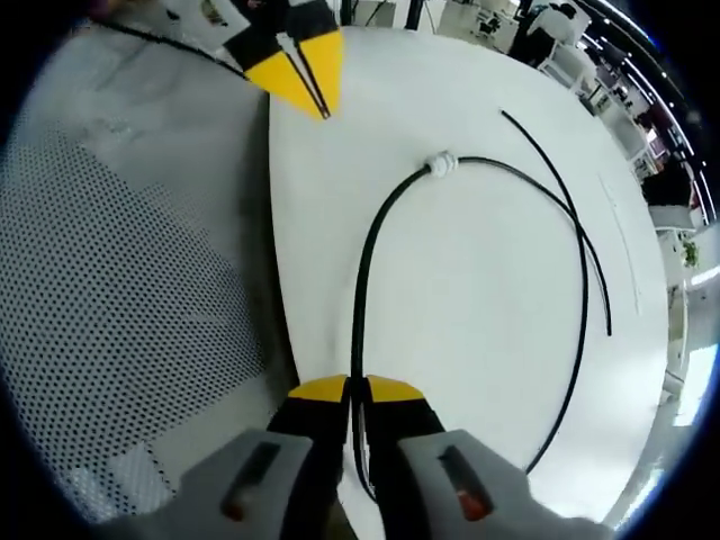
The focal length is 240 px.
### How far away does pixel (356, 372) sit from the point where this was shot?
approximately 115 mm

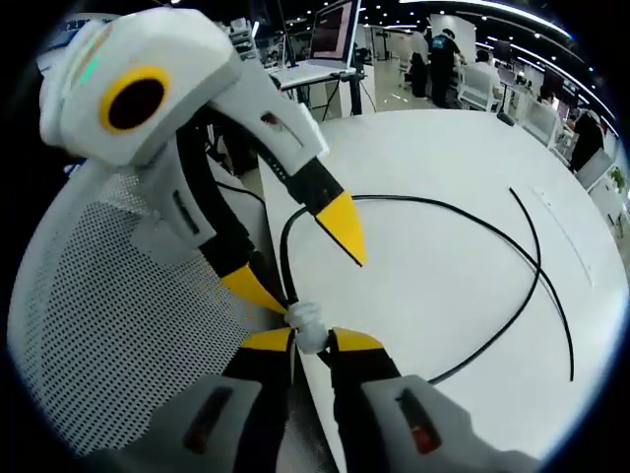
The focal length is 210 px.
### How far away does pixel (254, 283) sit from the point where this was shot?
approximately 115 mm

